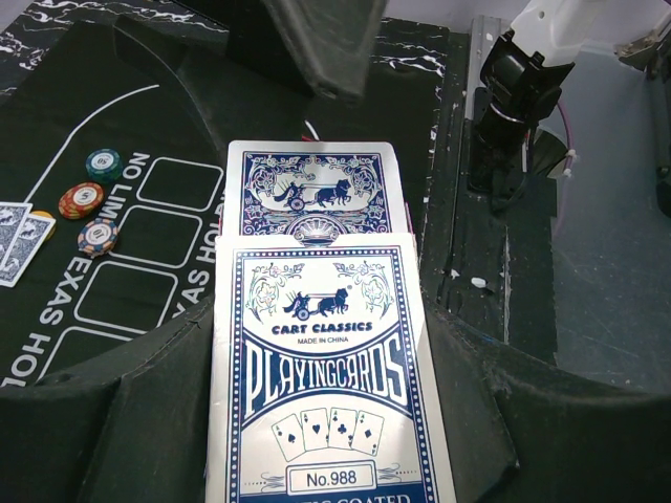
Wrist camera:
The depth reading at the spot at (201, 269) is 459 mm.
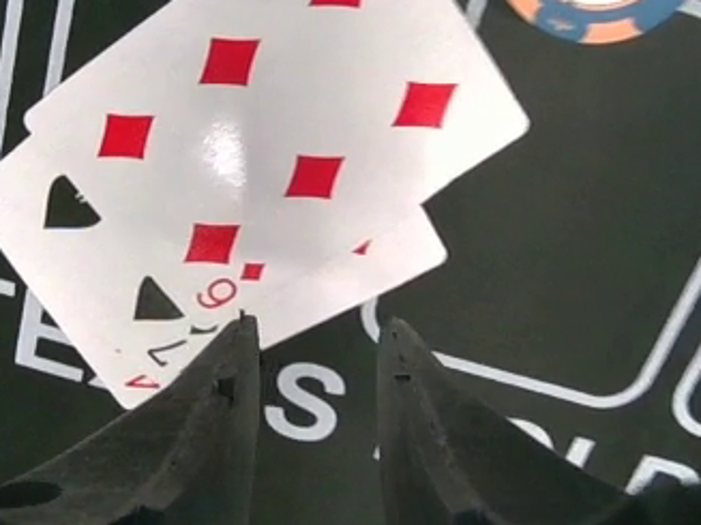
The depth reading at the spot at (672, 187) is 182 mm.
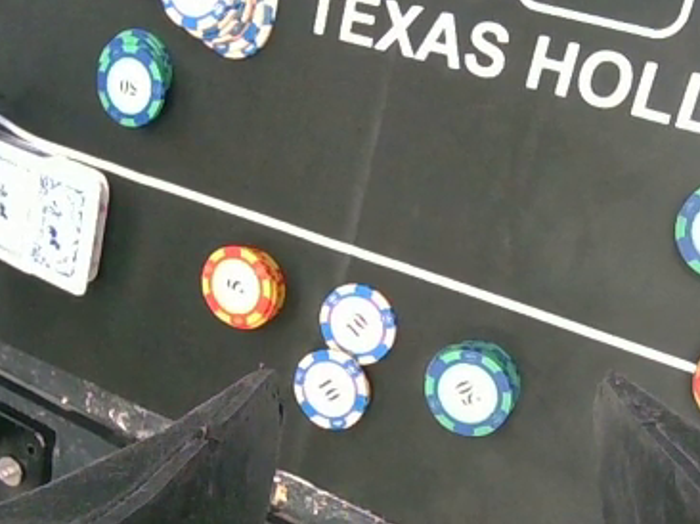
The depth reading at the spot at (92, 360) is 458 mm.
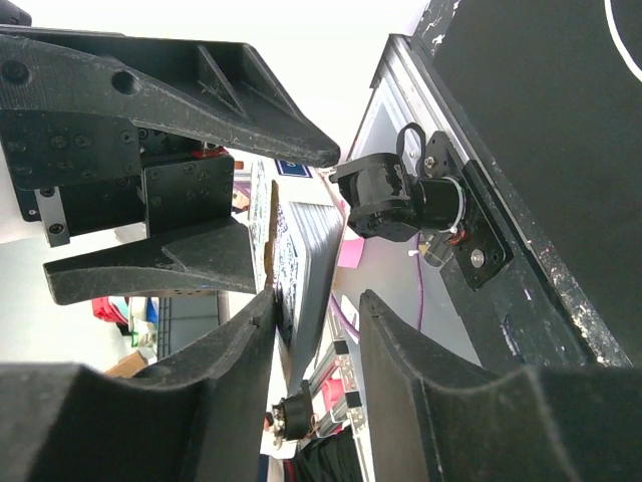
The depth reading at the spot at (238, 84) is 178 mm.
